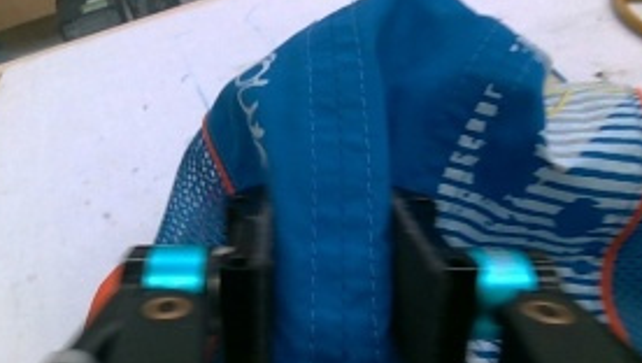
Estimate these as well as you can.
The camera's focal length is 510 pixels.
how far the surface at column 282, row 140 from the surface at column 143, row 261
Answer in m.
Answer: 0.038 m
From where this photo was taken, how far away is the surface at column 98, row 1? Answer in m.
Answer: 1.344 m
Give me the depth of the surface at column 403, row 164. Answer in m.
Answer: 0.148 m
